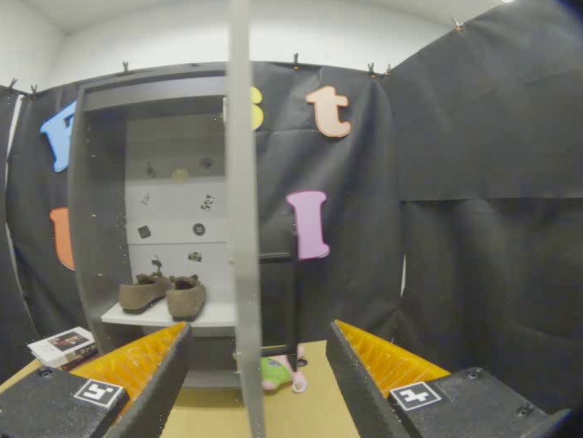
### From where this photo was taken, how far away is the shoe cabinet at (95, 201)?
~558mm.

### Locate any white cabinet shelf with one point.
(133, 317)

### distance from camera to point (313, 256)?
~1095mm.

